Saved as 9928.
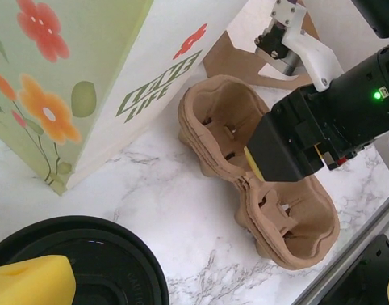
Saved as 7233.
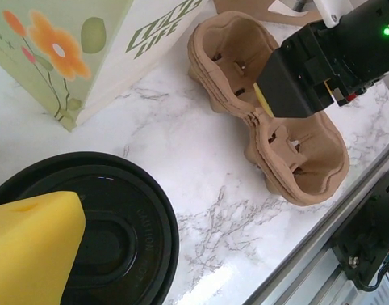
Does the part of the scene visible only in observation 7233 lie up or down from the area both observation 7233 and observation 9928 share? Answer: Down
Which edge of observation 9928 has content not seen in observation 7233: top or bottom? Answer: Top
